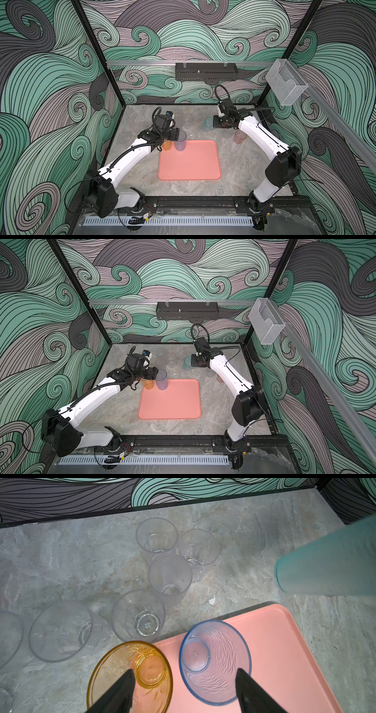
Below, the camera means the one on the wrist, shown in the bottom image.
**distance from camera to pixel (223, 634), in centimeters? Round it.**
around 16 cm

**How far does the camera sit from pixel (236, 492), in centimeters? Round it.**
around 48 cm

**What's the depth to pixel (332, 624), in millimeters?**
around 332 mm

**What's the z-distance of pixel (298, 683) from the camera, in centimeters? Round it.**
around 28 cm

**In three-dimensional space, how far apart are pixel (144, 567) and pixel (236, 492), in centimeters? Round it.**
around 43 cm

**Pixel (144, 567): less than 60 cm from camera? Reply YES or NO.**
YES

